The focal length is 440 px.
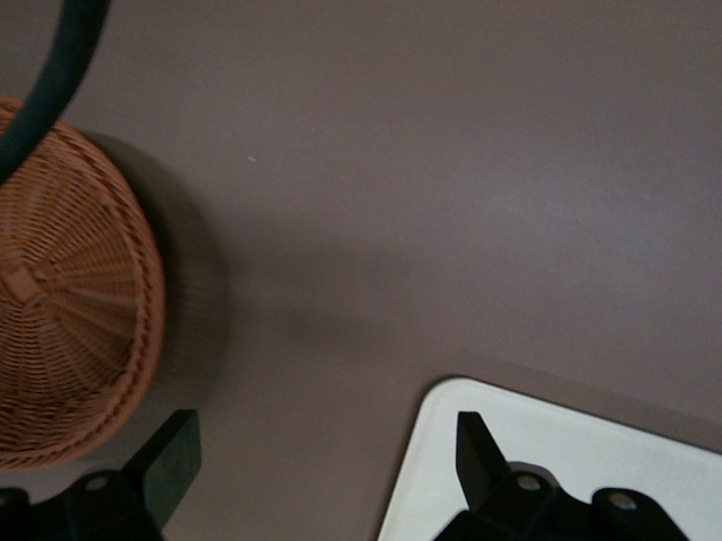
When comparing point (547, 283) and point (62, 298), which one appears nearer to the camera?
point (547, 283)

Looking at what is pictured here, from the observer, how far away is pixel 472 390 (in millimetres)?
353

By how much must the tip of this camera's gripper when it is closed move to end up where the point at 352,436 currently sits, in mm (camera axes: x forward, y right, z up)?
(212, 2, -86)

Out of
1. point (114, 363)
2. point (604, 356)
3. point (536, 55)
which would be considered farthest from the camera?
point (114, 363)

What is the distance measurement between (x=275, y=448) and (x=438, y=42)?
1.179 feet

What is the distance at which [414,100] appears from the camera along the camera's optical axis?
0.336m

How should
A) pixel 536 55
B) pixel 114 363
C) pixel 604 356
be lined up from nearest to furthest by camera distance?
pixel 536 55 < pixel 604 356 < pixel 114 363

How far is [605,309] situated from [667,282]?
0.162 ft

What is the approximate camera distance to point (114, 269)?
0.360m

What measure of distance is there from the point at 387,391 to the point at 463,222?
0.153 m

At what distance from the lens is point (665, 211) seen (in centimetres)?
32.8

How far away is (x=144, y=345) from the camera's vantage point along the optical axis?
322 millimetres

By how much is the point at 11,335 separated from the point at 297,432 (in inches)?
10.37

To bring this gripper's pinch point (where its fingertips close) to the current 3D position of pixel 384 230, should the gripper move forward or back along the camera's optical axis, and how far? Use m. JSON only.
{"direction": "forward", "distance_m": 0.187}

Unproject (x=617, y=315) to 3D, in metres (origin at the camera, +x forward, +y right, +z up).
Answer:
(0.340, 0.198, -0.030)

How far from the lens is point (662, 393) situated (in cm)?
34.4

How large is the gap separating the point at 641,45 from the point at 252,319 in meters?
0.364

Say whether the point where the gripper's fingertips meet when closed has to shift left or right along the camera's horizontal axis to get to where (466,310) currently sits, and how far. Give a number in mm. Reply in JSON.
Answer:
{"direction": "right", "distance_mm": 94}

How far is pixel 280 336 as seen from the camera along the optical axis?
371mm

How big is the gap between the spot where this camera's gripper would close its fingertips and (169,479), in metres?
0.058

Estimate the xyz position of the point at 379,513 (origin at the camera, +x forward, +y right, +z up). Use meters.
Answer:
(0.382, 0.014, -0.208)

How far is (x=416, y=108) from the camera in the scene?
33.7 centimetres

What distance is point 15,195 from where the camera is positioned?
362 millimetres

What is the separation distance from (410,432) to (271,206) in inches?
8.72

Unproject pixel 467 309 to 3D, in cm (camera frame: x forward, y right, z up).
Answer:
(35.2, 8.3, -2.7)

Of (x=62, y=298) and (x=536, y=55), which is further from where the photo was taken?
(x=62, y=298)
